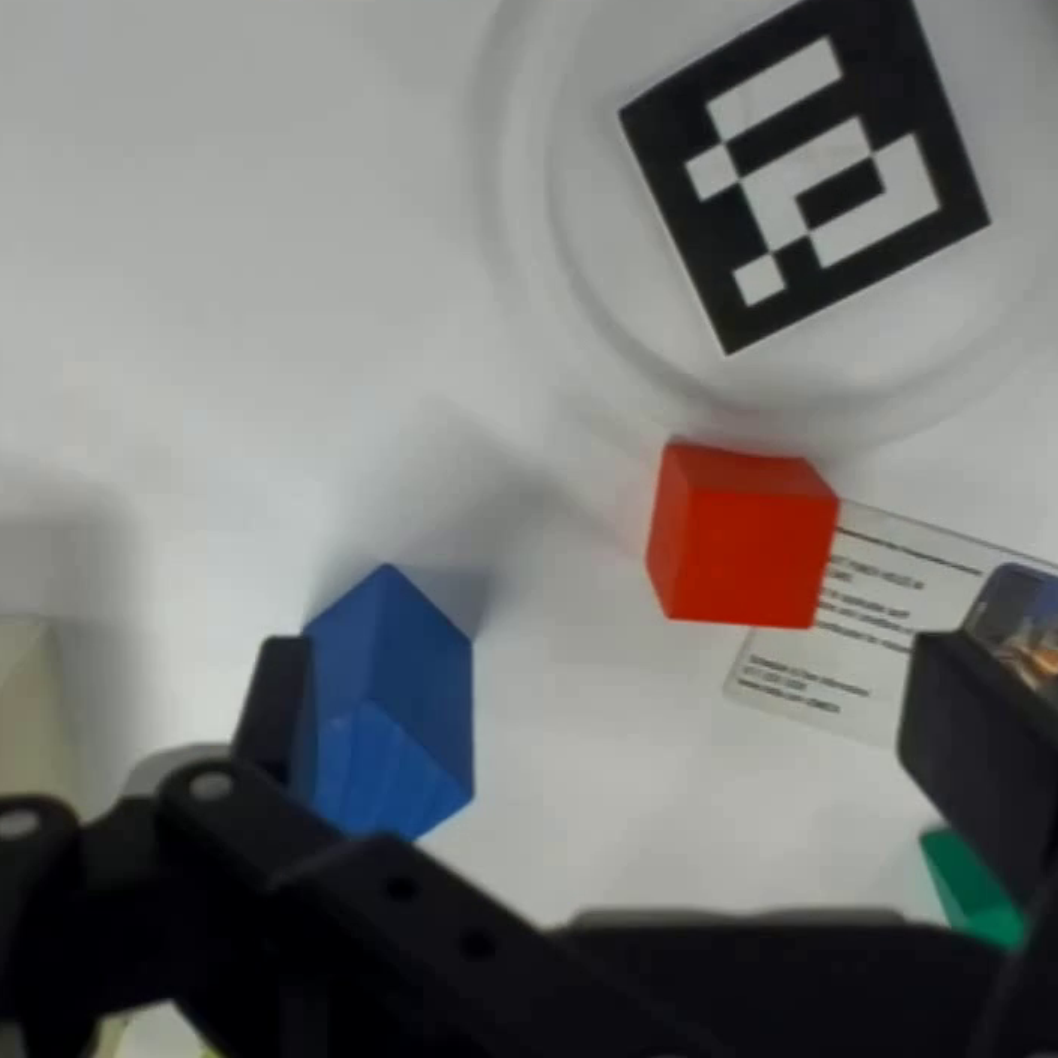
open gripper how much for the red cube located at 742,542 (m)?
0.04m
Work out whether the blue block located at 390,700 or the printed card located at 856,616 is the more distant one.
The printed card
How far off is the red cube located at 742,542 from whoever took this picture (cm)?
21cm
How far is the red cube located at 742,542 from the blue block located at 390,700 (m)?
0.07m
